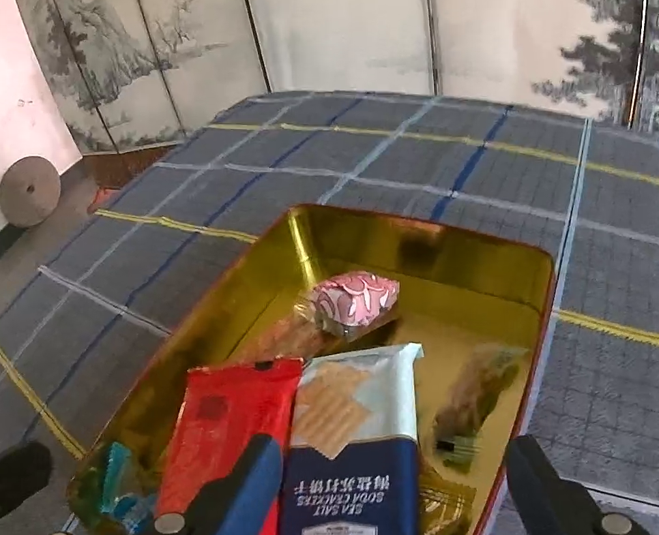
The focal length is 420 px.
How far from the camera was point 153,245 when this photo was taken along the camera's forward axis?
15.51 inches

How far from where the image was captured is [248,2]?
3.324 ft

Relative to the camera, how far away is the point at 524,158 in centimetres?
38.2

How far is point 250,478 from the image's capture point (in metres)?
0.086

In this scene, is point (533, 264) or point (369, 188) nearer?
point (533, 264)

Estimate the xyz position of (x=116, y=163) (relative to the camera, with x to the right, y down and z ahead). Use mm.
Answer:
(-1073, -542, 1869)

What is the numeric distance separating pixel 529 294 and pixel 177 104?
5.013 ft

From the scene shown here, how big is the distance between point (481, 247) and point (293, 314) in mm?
118

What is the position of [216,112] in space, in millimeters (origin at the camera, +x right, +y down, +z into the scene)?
(-406, -548, 1373)

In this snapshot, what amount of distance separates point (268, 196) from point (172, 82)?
1.255m

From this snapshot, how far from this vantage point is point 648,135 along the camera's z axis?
1.309 ft

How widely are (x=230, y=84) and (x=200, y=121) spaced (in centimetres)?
24.4

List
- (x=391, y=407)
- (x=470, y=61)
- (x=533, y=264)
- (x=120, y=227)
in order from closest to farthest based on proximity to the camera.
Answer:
1. (x=391, y=407)
2. (x=533, y=264)
3. (x=120, y=227)
4. (x=470, y=61)

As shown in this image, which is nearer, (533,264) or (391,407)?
(391,407)

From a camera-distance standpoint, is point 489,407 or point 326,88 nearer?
point 489,407

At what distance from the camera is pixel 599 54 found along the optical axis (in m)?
0.691

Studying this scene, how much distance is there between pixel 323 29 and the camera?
39.68 inches

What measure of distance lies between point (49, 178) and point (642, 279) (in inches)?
118.87

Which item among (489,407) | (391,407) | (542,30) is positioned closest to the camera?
(391,407)

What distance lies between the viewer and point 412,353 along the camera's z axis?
0.607 ft

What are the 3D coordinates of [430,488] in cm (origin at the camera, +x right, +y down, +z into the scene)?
(3.9, 8.9, 14.9)

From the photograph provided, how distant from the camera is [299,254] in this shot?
0.304 meters

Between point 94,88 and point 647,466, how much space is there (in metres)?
2.085
